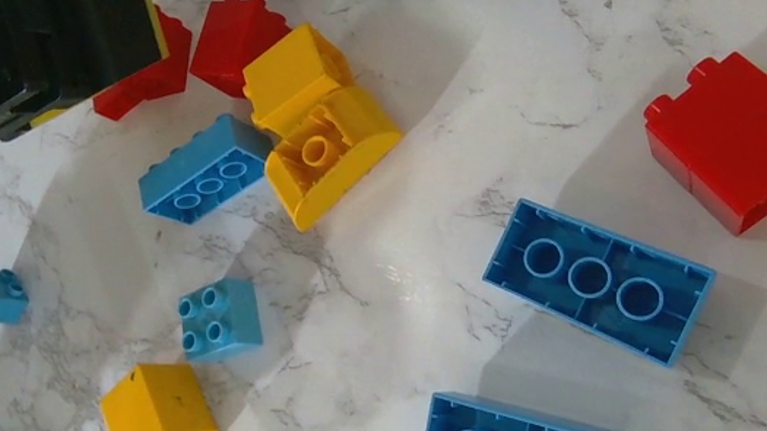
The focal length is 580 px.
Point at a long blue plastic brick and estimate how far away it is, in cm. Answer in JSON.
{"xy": [618, 287], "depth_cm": 18.2}
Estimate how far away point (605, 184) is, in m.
0.21
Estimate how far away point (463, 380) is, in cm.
21.8
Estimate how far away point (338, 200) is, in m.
0.26
